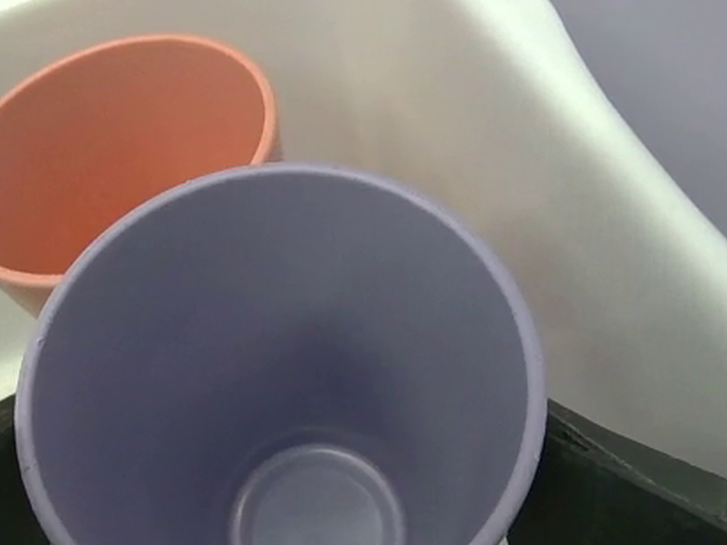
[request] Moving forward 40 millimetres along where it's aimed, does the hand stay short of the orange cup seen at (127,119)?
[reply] yes
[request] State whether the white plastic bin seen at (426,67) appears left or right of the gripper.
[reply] In this image, the white plastic bin seen at (426,67) sits on the gripper's right.
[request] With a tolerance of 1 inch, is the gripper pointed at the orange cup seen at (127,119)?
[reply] no
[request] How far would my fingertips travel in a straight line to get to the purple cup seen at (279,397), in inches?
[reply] Measured at the fingertips, my distance to the purple cup seen at (279,397) is 0.2 inches.
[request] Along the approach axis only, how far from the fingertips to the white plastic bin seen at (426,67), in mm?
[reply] The approach-axis offset between the TCP and the white plastic bin seen at (426,67) is 90 millimetres.
